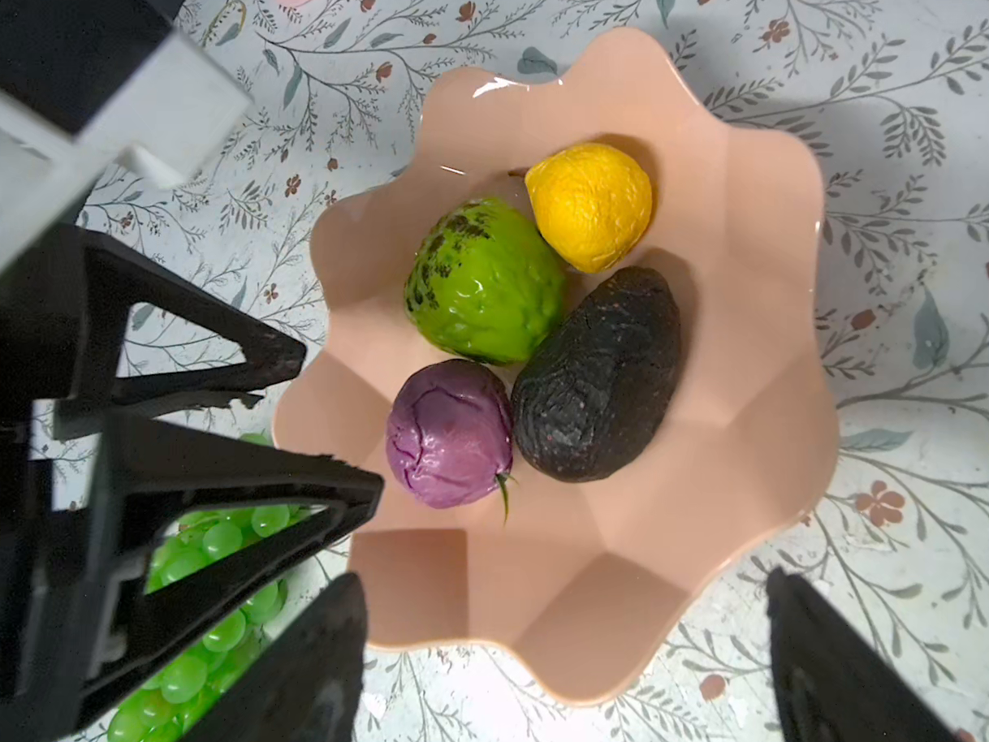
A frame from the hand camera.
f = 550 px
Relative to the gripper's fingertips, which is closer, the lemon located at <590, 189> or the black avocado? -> the black avocado
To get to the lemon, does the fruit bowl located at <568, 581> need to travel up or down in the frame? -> up
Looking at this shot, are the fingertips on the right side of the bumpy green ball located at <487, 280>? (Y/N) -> Y
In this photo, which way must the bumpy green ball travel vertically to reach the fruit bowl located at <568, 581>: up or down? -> down
